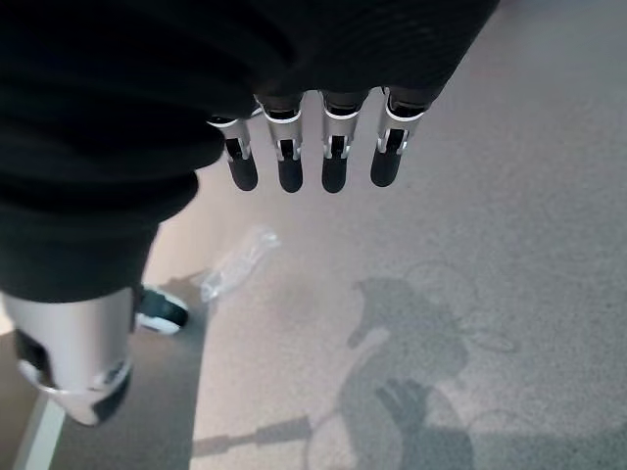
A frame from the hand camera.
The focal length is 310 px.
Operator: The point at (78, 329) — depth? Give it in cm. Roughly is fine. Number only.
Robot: 16
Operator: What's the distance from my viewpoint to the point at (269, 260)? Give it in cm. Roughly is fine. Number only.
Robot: 52
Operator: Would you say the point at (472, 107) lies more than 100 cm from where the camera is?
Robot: No.
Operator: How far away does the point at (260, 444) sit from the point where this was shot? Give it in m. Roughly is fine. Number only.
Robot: 0.39
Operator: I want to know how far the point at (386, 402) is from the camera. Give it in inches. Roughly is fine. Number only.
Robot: 14
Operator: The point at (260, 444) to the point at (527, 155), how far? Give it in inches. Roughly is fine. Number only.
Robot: 21
